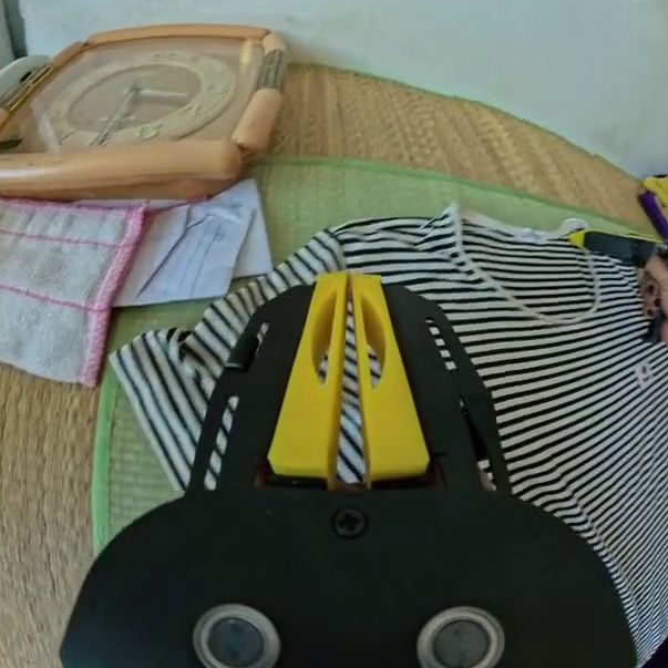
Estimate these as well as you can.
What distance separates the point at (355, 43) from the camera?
Roughly 472 mm

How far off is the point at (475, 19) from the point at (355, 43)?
Roughly 283 mm

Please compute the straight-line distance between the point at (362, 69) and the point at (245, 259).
Roughly 578 mm

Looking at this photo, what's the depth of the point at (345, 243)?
Roughly 334 mm

